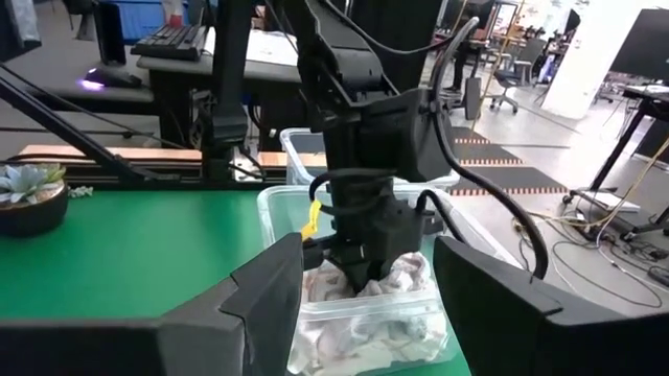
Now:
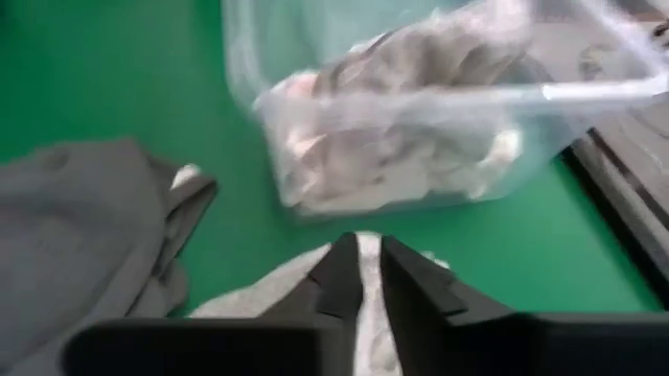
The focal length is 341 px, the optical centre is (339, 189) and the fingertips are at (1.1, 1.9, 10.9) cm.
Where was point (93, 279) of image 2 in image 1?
out of view
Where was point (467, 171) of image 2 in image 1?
[416, 344]
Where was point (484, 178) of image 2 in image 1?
[431, 347]
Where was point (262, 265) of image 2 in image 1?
out of view
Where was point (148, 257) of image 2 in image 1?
out of view
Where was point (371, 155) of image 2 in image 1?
[347, 339]
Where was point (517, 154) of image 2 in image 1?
[449, 330]
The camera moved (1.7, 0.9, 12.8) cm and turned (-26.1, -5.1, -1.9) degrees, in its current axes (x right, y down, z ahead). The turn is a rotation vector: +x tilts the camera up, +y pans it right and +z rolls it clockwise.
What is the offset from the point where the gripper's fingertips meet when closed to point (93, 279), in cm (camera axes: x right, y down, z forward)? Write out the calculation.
Match in image 1: out of view, so can't triangulate
Estimated depth: about 19.4 cm
Right of the camera: about -14.2 cm
Down from the camera: about 5.2 cm
Offset = (right, down, depth) - fingertips = (-14.2, 5.2, 19.4) - (1.1, 1.9, 10.9) = (-15.3, 3.3, 8.5) cm
Is that point where the fingertips would close? no
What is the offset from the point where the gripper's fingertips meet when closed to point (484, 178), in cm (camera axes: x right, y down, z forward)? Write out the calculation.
Match in image 1: (431, 347)
Lens distortion: small
Corrected for the turn = (431, 347) rotated by (26.1, 5.1, 1.9) degrees = (452, 186)
Shift in x = 452 - 484 = -32 px
Pixels from centre = 452 - 339 = 113 px
Depth = (focal length * move right - pixels from centre * move ahead) / shift = (341 * 1.7 - 113 * 12.8) / (-32) = (579.7 - 1446.4) / (-32) = -866.7 / (-32) = 27.1 cm
Right of the camera = (x - centre x) * depth / focal length = (484 - 339) * 27.1 / 341 = 11.5 cm
Down from the camera = (y - centre y) * depth / focal length = (178 - 189) * 27.1 / 341 = -0.9 cm
Offset = (right, down, depth) - fingertips = (11.5, -0.9, 27.1) - (1.1, 1.9, 10.9) = (10.4, -2.8, 16.2) cm
Is that point where the fingertips would close? no
